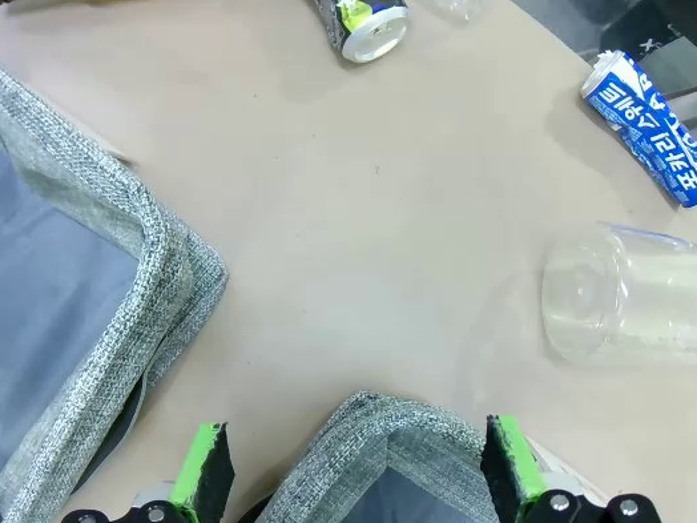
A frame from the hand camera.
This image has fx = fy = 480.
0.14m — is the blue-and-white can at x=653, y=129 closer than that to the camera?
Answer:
No
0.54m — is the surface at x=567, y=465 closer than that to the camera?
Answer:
Yes
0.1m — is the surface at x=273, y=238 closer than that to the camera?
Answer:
No
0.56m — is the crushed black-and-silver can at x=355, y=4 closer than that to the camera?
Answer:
Yes
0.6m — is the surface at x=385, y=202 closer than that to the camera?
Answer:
Yes
